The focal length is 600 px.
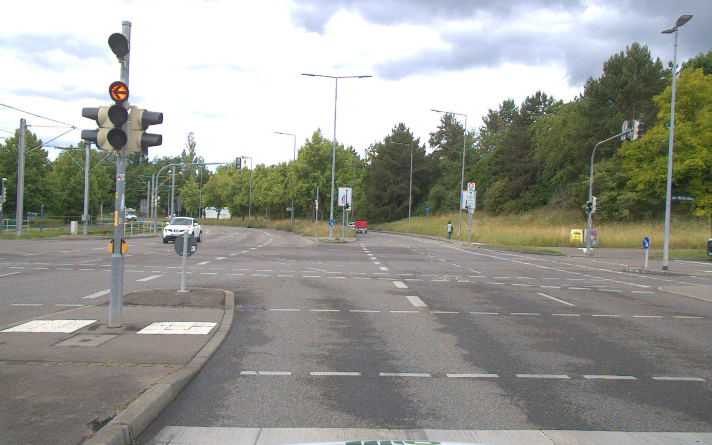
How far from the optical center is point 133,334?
7.62 m

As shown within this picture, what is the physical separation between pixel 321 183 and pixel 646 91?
102 ft

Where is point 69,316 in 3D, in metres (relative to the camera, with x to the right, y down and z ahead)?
(-4.35, 1.38, 8.88)

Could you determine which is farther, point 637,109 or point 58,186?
point 58,186

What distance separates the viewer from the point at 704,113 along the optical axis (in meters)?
46.8

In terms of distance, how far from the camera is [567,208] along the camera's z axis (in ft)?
208

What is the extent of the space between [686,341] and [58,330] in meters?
8.27

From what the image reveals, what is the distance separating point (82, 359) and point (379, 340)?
344cm

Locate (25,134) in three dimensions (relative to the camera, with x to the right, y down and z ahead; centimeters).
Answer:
(-3868, -930, 6894)

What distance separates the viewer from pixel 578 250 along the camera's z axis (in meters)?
35.8

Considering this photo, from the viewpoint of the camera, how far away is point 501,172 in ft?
238

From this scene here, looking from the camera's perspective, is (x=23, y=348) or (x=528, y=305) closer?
(x=23, y=348)

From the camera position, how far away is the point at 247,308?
402 inches

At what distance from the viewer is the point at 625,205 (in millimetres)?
48135

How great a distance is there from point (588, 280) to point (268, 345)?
11874 mm

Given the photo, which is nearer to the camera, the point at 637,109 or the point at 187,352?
the point at 187,352

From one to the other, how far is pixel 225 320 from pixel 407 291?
5.18m

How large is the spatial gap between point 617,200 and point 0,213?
71.6 metres

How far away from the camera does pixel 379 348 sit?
731 cm

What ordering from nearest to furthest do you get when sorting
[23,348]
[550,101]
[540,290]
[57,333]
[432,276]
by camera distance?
[23,348] → [57,333] → [540,290] → [432,276] → [550,101]

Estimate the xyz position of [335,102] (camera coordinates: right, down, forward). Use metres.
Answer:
(-1.89, -7.90, 42.72)

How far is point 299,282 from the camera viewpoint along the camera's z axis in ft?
47.1

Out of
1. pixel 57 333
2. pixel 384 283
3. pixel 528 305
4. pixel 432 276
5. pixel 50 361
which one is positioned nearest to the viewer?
pixel 50 361
